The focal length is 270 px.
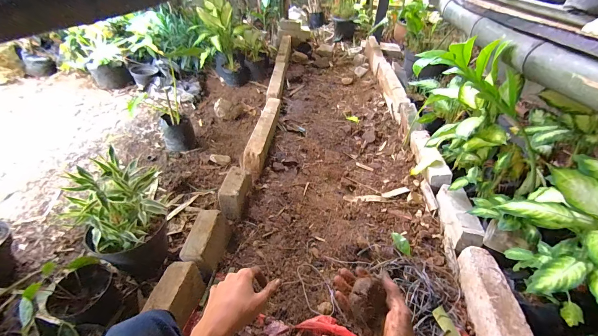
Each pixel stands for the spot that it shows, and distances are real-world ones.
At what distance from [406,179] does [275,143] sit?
667 mm

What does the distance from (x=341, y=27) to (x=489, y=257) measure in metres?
2.449

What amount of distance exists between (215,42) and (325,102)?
82.0 centimetres

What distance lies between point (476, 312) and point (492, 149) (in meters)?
0.515

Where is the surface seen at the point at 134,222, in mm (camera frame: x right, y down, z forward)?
(-465, 153, 753)

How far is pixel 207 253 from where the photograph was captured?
80.0 centimetres

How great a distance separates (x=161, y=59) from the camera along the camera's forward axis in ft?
6.065

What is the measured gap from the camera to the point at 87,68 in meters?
1.724

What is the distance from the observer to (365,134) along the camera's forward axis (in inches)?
59.38

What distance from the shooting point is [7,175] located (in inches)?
45.73

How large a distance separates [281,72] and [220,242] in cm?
130.6

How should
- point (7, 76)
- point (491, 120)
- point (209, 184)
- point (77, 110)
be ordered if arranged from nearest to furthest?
point (491, 120), point (209, 184), point (77, 110), point (7, 76)

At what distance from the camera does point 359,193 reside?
117.2cm

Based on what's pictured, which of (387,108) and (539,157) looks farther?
(387,108)

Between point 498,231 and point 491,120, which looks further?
point 491,120

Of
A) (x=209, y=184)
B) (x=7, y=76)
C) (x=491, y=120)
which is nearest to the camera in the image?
(x=491, y=120)

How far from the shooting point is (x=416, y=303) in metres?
0.777

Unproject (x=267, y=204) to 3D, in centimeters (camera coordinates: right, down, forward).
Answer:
(-12.9, 15.1, 108.5)

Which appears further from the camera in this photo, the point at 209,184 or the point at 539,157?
the point at 209,184

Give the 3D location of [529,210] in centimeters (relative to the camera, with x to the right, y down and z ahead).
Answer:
(51.2, 9.5, 58.9)

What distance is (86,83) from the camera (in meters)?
1.867

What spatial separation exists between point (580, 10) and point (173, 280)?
0.967 meters

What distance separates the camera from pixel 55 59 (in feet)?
6.603
